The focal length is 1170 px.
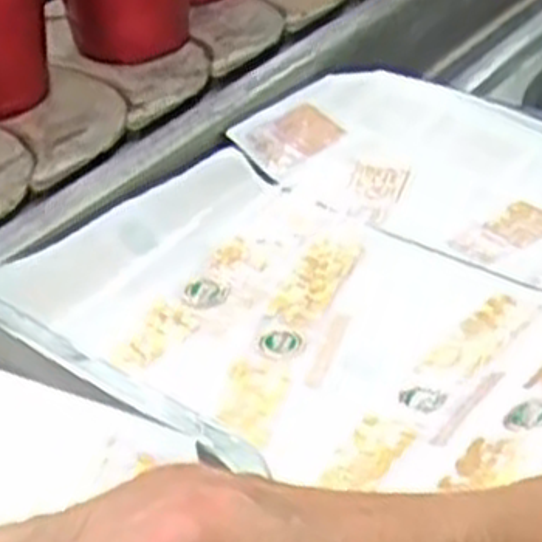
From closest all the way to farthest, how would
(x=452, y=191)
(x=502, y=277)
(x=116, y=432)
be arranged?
(x=116, y=432), (x=502, y=277), (x=452, y=191)

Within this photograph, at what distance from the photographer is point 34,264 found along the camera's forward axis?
567 millimetres

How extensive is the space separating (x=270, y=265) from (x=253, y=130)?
0.370 ft

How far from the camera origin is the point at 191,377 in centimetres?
53.7

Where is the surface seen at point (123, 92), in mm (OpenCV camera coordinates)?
(-91, -111, 729)

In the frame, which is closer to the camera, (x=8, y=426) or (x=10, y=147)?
(x=8, y=426)

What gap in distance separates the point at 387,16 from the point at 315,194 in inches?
8.10

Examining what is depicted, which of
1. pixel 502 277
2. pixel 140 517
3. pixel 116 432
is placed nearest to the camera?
pixel 140 517

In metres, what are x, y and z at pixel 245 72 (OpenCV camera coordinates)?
(-0.016, -0.125, 0.733)

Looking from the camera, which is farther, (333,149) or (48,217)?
(333,149)

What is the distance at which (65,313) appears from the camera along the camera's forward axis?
549 mm

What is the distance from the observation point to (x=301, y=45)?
0.76m

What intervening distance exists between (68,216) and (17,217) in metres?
0.03

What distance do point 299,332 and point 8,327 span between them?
142mm

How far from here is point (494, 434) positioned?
0.46 m

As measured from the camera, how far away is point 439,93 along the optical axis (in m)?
0.70

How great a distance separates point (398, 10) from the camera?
80.4 cm

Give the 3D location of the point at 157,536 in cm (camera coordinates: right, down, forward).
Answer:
(-1.9, 4.4, 19.6)

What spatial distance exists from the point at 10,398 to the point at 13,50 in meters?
0.30

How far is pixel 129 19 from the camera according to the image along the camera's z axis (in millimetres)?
759

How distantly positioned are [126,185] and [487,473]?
271 mm

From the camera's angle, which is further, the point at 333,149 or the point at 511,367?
the point at 333,149

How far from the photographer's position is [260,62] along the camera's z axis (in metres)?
0.75
